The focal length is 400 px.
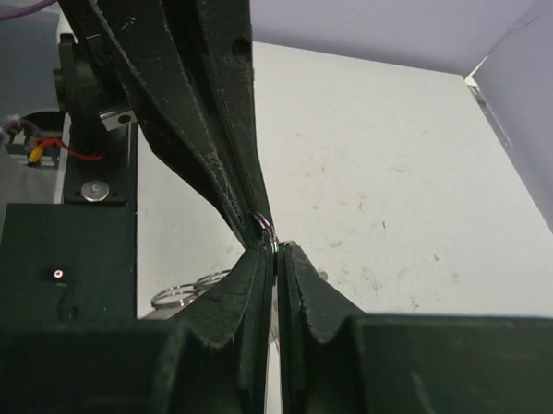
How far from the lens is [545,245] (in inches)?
26.88

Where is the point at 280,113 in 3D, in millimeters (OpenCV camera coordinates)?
(6, -152, 653)

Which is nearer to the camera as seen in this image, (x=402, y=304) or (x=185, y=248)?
(x=185, y=248)

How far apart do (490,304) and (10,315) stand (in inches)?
23.52

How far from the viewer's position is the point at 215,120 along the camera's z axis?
15.6cm

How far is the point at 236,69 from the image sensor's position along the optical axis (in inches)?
5.88

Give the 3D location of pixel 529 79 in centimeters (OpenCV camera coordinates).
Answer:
(51.3, -25.8, 79.5)

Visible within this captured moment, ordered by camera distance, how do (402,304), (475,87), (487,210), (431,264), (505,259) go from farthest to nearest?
(475,87) > (487,210) > (505,259) > (431,264) > (402,304)

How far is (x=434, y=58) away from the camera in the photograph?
34.40 inches

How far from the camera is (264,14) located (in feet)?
2.35

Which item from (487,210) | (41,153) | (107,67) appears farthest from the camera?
(487,210)

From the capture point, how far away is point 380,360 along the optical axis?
3.3 centimetres

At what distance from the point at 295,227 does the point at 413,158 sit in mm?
286

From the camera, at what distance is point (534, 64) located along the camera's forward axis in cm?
78.2

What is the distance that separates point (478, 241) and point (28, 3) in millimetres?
800

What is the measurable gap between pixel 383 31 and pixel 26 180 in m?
0.68

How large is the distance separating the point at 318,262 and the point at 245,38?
40.4cm

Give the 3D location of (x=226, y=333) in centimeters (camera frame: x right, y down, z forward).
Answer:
(-0.9, 2.2, 6.9)

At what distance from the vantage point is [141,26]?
130 mm

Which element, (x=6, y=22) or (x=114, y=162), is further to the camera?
(x=6, y=22)

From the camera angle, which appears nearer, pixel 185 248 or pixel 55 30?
pixel 185 248

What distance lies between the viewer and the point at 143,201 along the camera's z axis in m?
0.49

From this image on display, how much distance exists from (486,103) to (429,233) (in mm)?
458
